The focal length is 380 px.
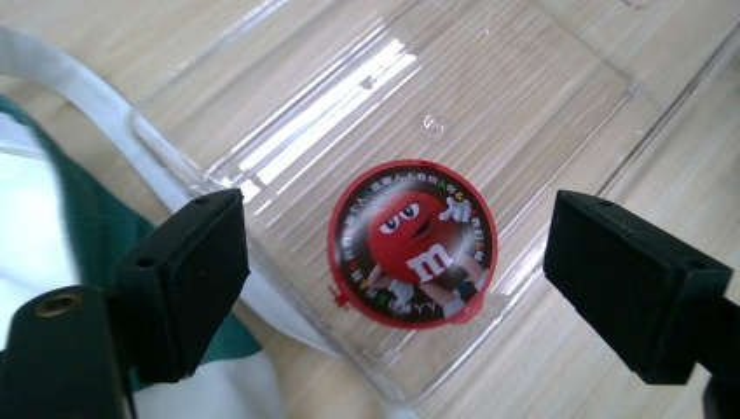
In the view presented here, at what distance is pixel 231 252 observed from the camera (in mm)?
92

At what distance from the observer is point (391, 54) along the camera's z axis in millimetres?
252

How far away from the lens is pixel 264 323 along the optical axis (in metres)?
0.207

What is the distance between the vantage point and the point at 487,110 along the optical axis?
246 millimetres

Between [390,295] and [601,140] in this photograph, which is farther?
[601,140]

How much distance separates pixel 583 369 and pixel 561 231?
0.523ft

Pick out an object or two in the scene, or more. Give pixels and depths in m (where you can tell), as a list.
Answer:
- clear tray [489,96]
- red tin [412,241]: 0.139 m

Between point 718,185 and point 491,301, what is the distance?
0.564 feet

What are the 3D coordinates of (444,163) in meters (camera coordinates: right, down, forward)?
(0.046, -0.029, 0.236)

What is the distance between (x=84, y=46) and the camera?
0.241 meters

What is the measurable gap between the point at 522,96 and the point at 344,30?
127mm

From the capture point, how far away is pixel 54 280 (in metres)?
0.170

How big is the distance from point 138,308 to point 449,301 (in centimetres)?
9.9

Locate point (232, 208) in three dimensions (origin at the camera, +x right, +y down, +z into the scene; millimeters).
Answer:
(-34, 0, 93)

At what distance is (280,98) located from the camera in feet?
0.787

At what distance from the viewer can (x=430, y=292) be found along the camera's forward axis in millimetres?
136

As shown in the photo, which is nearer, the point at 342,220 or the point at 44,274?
the point at 342,220

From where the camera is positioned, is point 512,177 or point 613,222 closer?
point 613,222
